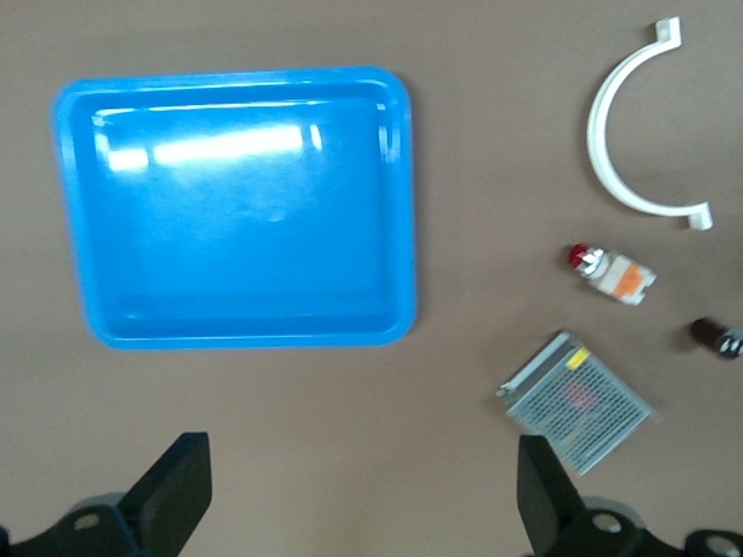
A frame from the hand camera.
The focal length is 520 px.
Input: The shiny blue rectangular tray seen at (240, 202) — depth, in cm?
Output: Somewhere near 52.1 centimetres.
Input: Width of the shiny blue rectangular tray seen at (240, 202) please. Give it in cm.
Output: Just about 33.1 centimetres.
